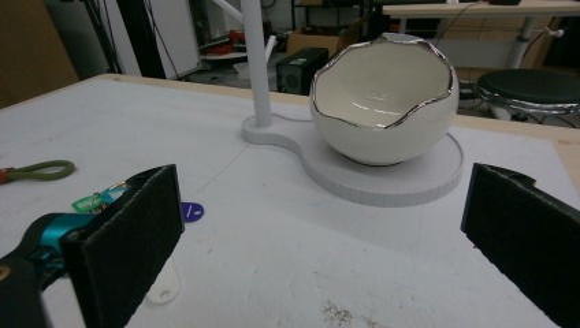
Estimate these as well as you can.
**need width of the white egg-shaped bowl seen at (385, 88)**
I'd say 12.4 centimeters.

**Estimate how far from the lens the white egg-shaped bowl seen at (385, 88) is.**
Somewhere near 32.0 centimeters.

